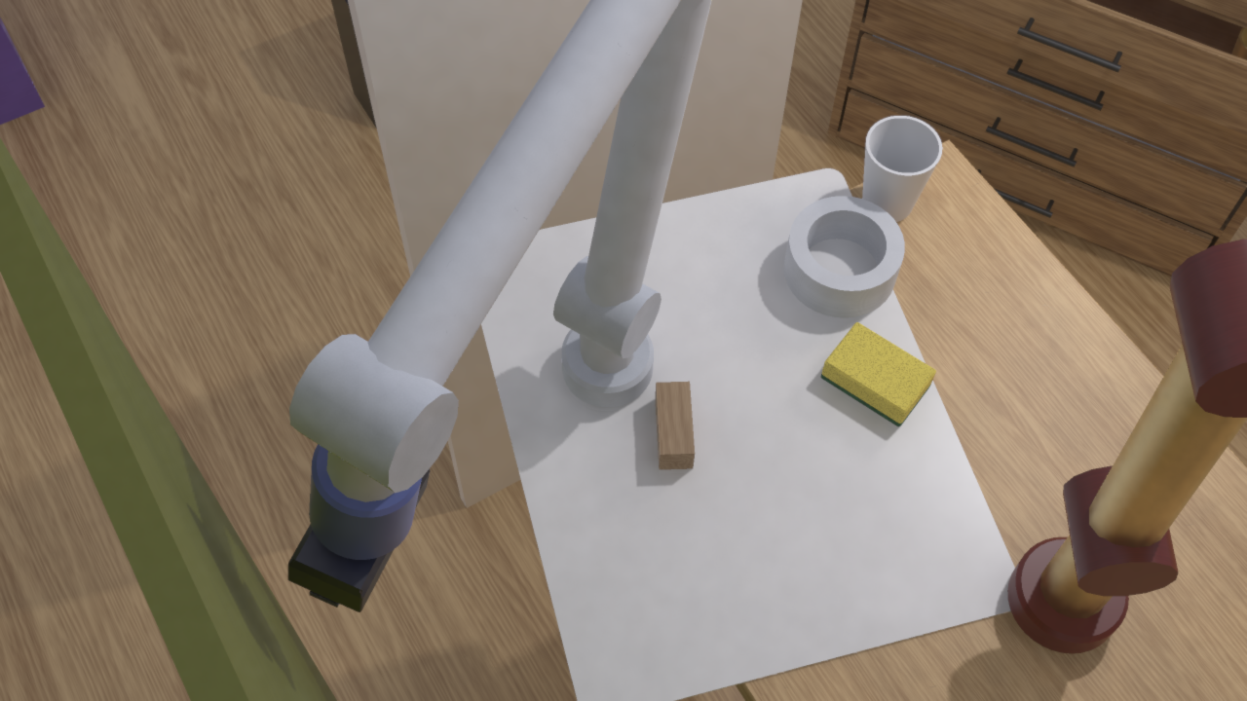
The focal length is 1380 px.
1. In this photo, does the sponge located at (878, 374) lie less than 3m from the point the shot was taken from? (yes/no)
yes
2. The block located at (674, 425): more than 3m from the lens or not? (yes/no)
no
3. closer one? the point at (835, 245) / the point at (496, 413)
the point at (835, 245)
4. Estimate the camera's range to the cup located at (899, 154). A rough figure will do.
1.4m
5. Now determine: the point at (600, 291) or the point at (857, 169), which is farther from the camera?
the point at (857, 169)
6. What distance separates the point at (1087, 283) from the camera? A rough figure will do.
2.4m
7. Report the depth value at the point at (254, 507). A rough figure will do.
2.2m
